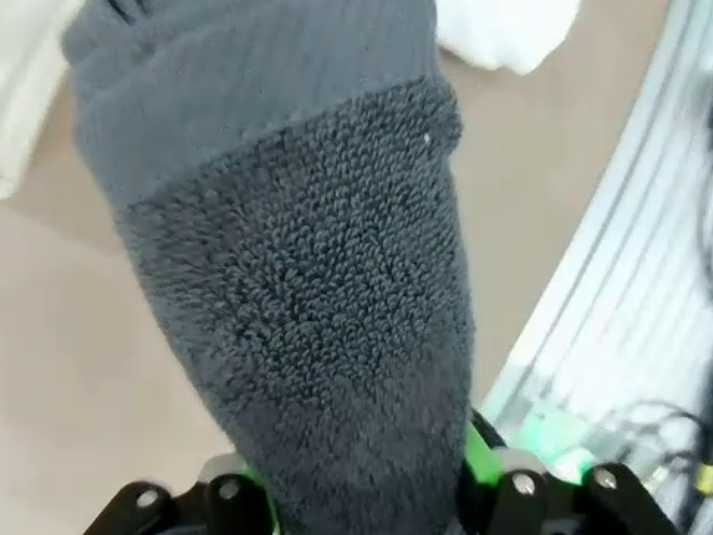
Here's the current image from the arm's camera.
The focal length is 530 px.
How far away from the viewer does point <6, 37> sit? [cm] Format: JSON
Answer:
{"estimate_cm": 18.4}
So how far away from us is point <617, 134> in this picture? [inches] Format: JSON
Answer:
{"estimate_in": 12.6}
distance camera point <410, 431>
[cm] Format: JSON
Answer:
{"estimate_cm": 10.2}
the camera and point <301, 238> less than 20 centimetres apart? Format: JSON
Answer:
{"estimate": true}
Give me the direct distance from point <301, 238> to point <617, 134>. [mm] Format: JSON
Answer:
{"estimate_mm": 312}
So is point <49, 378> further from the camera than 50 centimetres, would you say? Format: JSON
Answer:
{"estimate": false}
